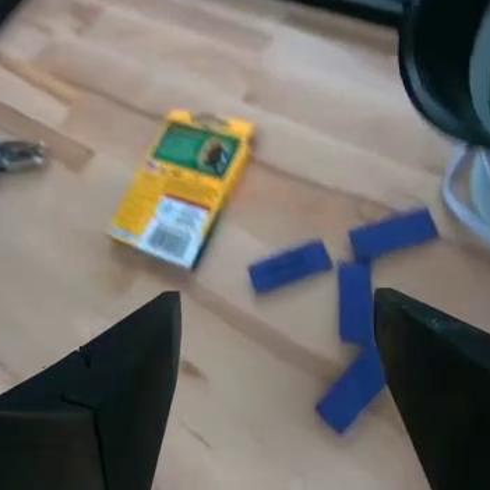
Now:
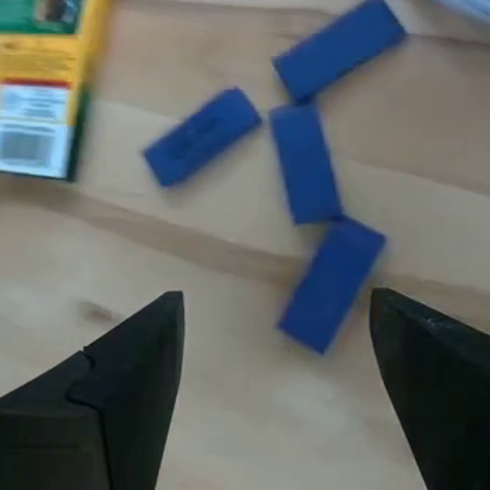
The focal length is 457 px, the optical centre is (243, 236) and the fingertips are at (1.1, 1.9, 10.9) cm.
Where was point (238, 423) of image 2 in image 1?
[270, 473]
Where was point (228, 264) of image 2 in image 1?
[288, 356]
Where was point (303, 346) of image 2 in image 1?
[329, 427]
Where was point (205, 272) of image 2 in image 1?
[272, 358]
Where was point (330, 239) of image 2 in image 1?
[362, 357]
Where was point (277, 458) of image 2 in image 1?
out of view
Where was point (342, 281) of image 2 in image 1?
[365, 387]
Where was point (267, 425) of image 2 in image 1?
[291, 479]
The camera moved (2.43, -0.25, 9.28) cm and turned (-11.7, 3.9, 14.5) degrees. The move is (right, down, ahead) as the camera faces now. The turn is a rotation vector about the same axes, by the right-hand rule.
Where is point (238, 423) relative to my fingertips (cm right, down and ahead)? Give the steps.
Match in image 1: (270, 473)
Lens distortion: small
Corrected for the turn = (270, 473) rotated by (11.7, -3.9, -14.5) degrees = (281, 355)
Disparity in y = 355 - 423 = -68 px
Pixels from centre = 355 - 236 = 119 px
Depth = (focal length * move down - pixels from centre * move ahead) / disparity = (457 * (-0.25) - 119 * 9.28) / (-68) = (-114.25 - 1104.32) / (-68) = -1218.57 / (-68) = 17.9 cm
Right of the camera = (x - centre x) * depth / focal length = (238 - 243) * 17.9 / 457 = -0.2 cm
Down from the camera = (y - centre y) * depth / focal length = (423 - 236) * 17.9 / 457 = 7.3 cm
From the fingertips = (right, down, depth) - fingertips = (-0.2, 7.3, 17.9) - (1.1, 1.9, 10.9) = (-1.3, 5.4, 7.0) cm
Is that point where the fingertips would close? no
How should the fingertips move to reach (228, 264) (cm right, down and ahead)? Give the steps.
Match in image 1: (288, 356)
Lens distortion: small
Corrected for the turn = (288, 356) rotated by (11.7, -3.9, -14.5) degrees = (272, 250)
Disparity in x = 272 - 228 = 44 px
Pixels from centre = 272 - 243 = 29 px
Depth = (focal length * move right - pixels from centre * move ahead) / disparity = (457 * 2.43 - 29 * 9.28) / 44 = (1110.51 - 269.12) / 44 = 841.39 / 44 = 19.1 cm
Right of the camera = (x - centre x) * depth / focal length = (228 - 243) * 19.1 / 457 = -0.6 cm
Down from the camera = (y - centre y) * depth / focal length = (264 - 236) * 19.1 / 457 = 1.2 cm
From the fingertips = (right, down, depth) - fingertips = (-0.6, 1.2, 19.1) - (1.1, 1.9, 10.9) = (-1.7, -0.7, 8.2) cm
Is that point where the fingertips would close? no
